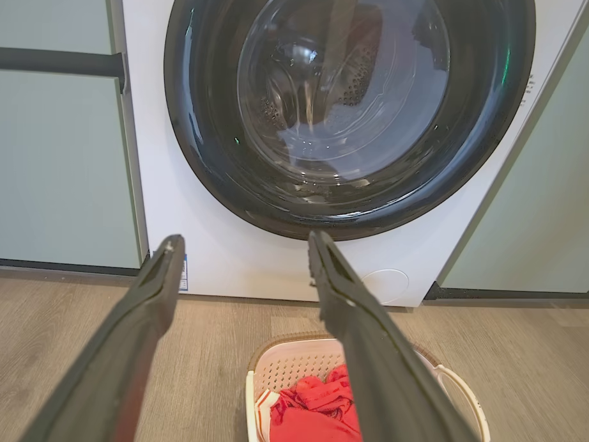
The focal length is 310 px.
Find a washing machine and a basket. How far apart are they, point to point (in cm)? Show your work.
Washing machine: pixel (334, 95), depth ≈ 46.8 cm
Basket: pixel (297, 356), depth ≈ 49.3 cm
Difference across the image ≈ 40.7 cm
Depth difference = 49.3 − 46.8 = 2.5 cm
Total distance = √(difference across the image² + depth difference²) = √(40.7² + 2.5²) = 40.8 cm
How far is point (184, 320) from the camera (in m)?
0.659
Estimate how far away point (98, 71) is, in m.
0.430
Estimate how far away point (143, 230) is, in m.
0.595
